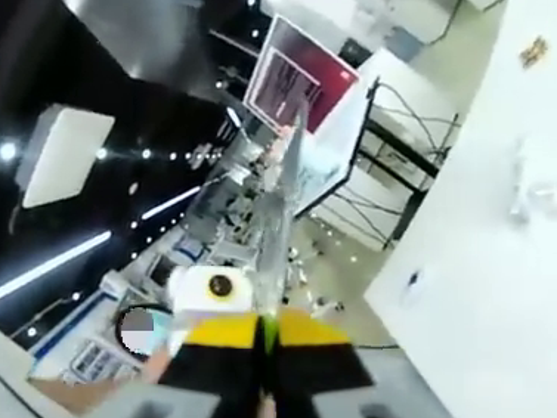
Operator: The point at (306, 297) — depth (meters)?
Robot: 2.78
Operator: Find the distance between the point at (121, 42) and the camera. In meters, please.
Robot: 0.60
Operator: Quick sanity check: the point at (49, 310) more than 3 m out from the camera? (yes/no)
Robot: yes
Operator: I need the depth offset of the point at (120, 229) relative to the point at (18, 154), please. In meters, please.
Robot: 2.72
